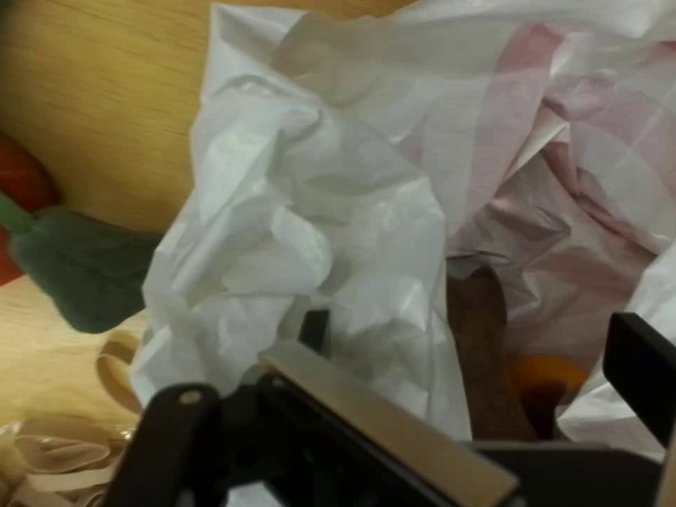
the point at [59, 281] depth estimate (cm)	23
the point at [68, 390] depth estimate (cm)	31
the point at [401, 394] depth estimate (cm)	15
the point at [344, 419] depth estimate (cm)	9
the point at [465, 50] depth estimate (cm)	23
